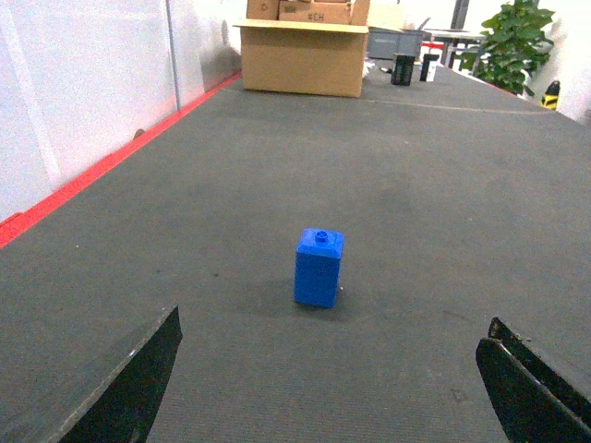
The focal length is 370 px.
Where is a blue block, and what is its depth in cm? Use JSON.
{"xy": [319, 251], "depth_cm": 37.6}
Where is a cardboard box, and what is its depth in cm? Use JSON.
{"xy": [331, 14], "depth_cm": 131.7}
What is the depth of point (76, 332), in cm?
36.3
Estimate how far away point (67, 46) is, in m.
0.655
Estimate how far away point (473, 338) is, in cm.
37.6
